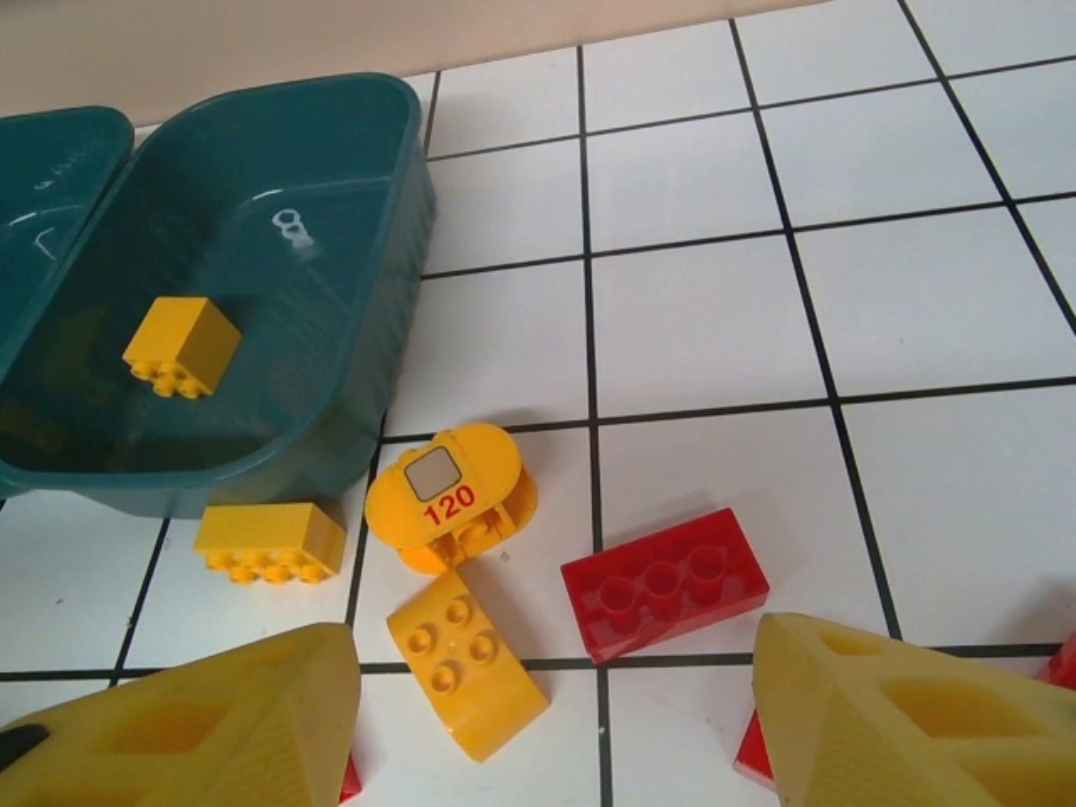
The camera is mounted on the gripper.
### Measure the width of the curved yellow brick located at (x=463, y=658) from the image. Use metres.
0.031

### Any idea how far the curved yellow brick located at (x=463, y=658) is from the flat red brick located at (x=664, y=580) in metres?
0.074

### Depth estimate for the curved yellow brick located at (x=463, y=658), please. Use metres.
0.228

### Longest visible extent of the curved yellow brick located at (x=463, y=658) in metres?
0.060

